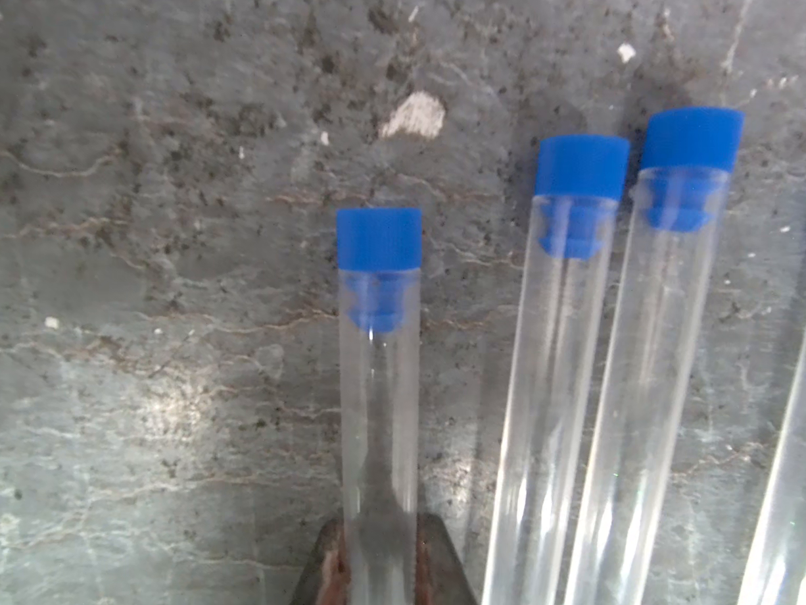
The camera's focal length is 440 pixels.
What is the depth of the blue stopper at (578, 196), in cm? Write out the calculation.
Real size ≈ 1.5 cm
Edge pixels: (535, 192), (619, 200)
Apparent size = √((619 - 535)² + (200 - 192)²) = 84 px
Distance from the camera = focal length × real size / apparent size = 440 × 1.5 / 84 = 7.9 cm
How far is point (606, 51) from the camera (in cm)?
9.0
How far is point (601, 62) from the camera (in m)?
0.090
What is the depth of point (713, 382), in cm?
10.4
